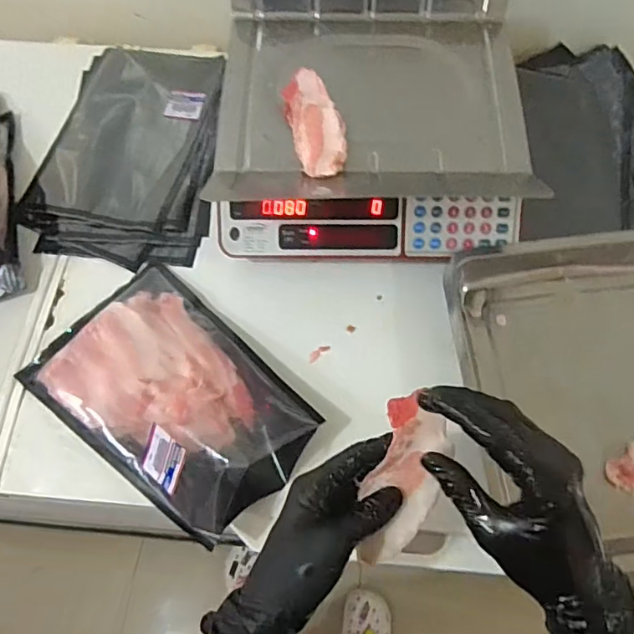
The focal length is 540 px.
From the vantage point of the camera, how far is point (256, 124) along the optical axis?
0.615 metres

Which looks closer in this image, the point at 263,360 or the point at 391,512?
the point at 391,512

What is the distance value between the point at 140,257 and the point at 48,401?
0.197 metres

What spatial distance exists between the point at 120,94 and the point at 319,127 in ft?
1.196

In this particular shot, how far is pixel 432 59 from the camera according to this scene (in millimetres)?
640

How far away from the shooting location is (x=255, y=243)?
0.628 meters

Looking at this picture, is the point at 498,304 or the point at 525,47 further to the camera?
the point at 525,47

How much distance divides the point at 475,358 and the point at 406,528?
0.262 m

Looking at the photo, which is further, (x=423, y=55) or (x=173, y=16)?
(x=173, y=16)

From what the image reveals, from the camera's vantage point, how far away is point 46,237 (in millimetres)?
688

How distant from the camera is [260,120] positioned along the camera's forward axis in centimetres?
61.7

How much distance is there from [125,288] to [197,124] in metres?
0.263

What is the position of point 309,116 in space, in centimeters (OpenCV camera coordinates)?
(-0.7, -22.4, 60.5)

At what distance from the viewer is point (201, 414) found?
576 mm

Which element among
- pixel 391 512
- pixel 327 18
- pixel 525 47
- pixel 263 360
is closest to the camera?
pixel 391 512

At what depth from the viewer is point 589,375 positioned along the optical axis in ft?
2.090

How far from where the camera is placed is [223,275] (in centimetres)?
65.5

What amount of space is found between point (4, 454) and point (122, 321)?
185 millimetres

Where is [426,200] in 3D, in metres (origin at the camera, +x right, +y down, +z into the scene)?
(0.124, -0.132, 0.605)

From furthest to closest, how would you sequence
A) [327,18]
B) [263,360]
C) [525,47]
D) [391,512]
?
1. [525,47]
2. [327,18]
3. [263,360]
4. [391,512]

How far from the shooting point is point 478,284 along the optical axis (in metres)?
0.629

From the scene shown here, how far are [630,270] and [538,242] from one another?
0.125m

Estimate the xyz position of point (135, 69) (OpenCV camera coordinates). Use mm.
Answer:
(-265, -364, 808)
